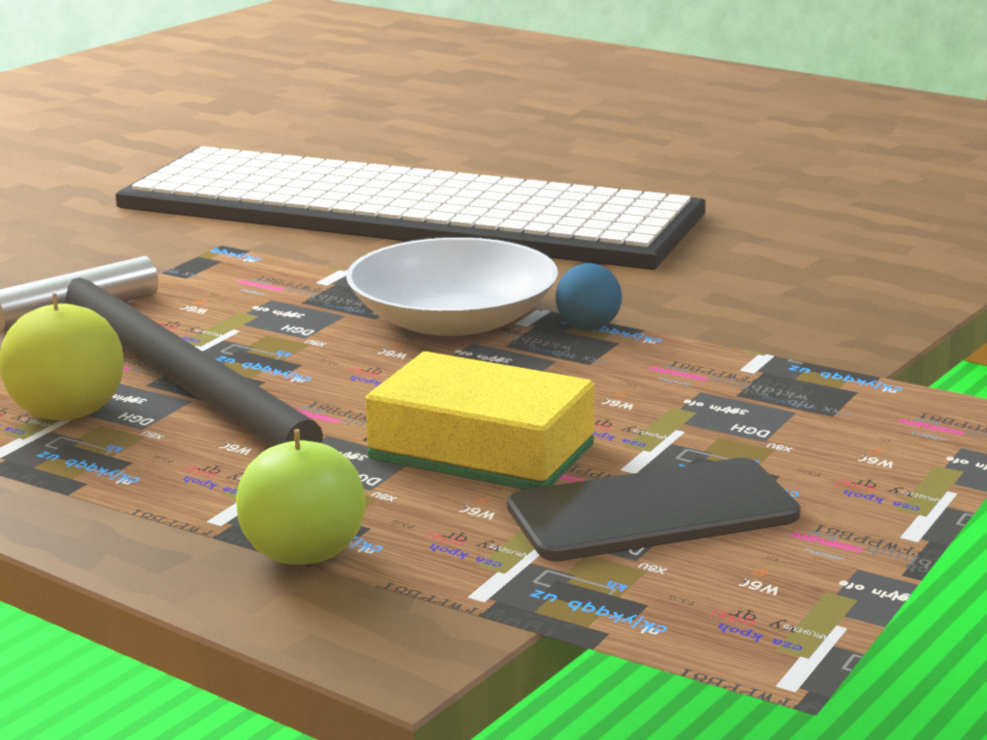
Operator: Compute the depth of the sponge at 481,420 in camera coordinates.
A) 62.5 centimeters
B) 101.5 centimeters
Robot: B
Operator: Compute the depth of point 459,294 in camera coordinates.
A) 75.6 centimeters
B) 44.6 centimeters
C) 128.1 centimeters
Robot: C
Operator: Compute the depth of point 461,197 in camera coordinates.
A) 91.1 centimeters
B) 143.9 centimeters
Robot: B
Operator: Compute the depth of the keyboard at 418,205 in camera coordinates.
A) 141.8 centimeters
B) 71.4 centimeters
Robot: A
Operator: Compute the depth of the hammer at 162,346 in camera coordinates.
A) 115.3 centimeters
B) 195.8 centimeters
C) 67.9 centimeters
D) 40.0 centimeters
Robot: A
Operator: Compute the depth of the phone at 651,509 in camera coordinates.
A) 49.4 centimeters
B) 97.9 centimeters
C) 193.9 centimeters
Robot: B
Operator: Let me know the depth of point 572,421.
A) 53.3 centimeters
B) 103.4 centimeters
Robot: B
